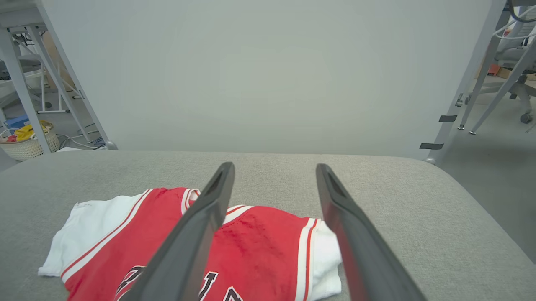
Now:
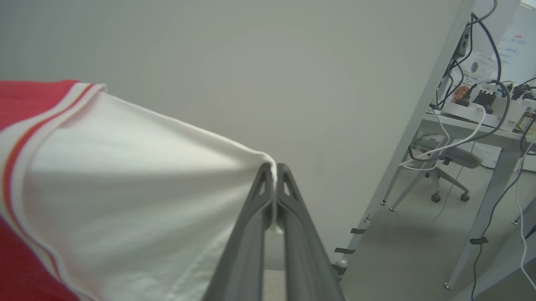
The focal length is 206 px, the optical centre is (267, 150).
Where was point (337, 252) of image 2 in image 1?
[423, 149]
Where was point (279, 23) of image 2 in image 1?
out of view
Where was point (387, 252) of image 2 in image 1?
[472, 171]
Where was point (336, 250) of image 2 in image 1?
[421, 146]
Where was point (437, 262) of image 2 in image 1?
[534, 177]
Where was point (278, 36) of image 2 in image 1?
out of view
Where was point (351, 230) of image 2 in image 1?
[440, 119]
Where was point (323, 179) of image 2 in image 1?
[405, 59]
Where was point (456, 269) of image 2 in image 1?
out of view
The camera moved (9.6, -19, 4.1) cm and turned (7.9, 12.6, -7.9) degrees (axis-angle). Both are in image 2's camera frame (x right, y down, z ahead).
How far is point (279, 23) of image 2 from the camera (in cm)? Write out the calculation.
Match in image 1: out of view, so can't triangulate
Estimated depth ≈ 40.7 cm
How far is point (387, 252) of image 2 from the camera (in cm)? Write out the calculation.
Match in image 1: (472, 171)
Lens distortion: too large to triangulate
Estimated depth ≈ 113.7 cm
